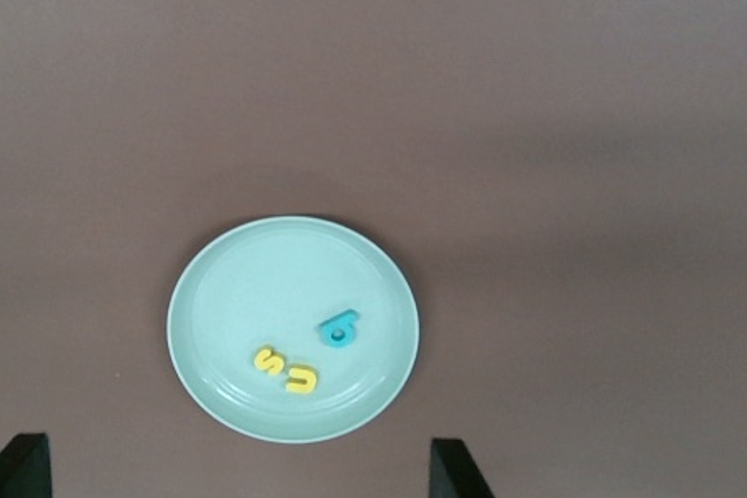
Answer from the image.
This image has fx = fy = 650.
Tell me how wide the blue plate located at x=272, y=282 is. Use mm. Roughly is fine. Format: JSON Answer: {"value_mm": 196}
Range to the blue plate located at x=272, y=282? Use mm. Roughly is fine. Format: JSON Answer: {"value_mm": 516}
